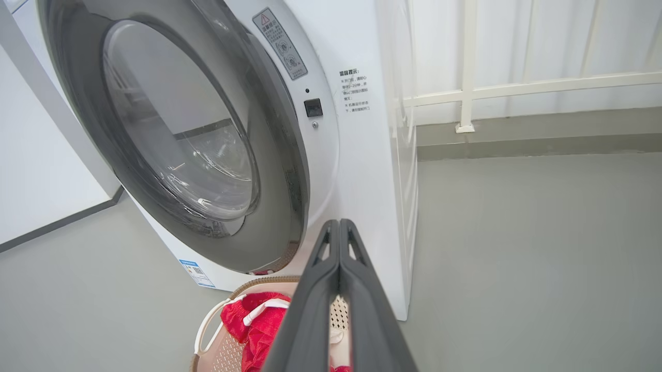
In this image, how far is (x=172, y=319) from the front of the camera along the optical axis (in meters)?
0.679

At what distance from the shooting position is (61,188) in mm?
1193

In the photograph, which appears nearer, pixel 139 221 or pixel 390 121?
pixel 390 121

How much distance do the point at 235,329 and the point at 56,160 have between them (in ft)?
4.584

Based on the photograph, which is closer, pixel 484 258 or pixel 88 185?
pixel 484 258

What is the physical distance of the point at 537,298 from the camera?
19.57 inches

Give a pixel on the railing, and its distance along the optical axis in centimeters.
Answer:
[517,88], 94.1 centimeters

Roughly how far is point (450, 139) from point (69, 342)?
56.00 inches

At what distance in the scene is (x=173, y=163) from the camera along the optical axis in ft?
1.606

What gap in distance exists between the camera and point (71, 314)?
758 millimetres

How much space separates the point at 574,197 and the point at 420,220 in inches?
17.05

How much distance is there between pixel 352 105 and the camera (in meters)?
0.302

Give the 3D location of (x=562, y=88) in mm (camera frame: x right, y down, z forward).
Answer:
(862, -352, 906)

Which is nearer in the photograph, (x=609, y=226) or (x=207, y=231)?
(x=207, y=231)

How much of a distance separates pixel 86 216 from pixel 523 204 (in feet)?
6.720

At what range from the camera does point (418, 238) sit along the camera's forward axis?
0.711 metres

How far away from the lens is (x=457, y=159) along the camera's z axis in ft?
3.308

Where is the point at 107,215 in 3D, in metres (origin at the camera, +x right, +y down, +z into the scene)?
(-1.212, 0.173, 1.345)
